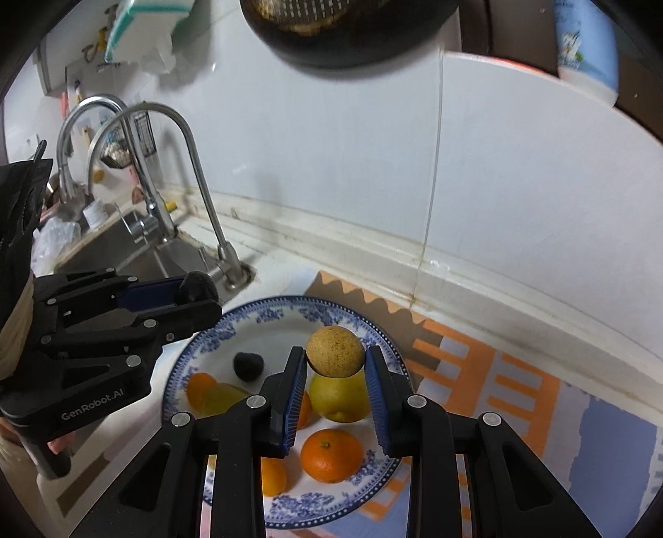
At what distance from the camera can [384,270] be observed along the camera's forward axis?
10.78 inches

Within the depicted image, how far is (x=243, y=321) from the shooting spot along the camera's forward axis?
0.25m

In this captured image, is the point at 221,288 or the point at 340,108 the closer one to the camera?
the point at 340,108

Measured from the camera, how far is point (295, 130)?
0.24 m

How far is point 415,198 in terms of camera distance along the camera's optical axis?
0.21 m

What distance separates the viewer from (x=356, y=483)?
13.5cm

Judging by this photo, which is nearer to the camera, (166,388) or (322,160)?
(166,388)

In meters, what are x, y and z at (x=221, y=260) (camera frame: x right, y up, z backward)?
(-0.146, 0.032, -0.304)

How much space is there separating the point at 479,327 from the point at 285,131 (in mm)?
299

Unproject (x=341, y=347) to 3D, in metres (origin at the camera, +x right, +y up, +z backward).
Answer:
(0.003, -0.027, -0.109)

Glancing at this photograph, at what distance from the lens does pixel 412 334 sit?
233 millimetres

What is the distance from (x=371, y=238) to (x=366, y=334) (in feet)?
0.35

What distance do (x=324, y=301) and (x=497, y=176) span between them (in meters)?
0.20

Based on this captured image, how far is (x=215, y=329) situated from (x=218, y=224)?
0.409ft

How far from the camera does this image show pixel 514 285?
200 mm

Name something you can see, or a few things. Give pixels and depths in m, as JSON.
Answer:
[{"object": "patterned orange-and-blue mat", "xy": [497, 372], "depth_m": 0.191}]

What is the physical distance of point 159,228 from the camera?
16.83 inches

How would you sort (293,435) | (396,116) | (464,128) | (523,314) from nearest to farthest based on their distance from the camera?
(293,435) → (464,128) → (396,116) → (523,314)
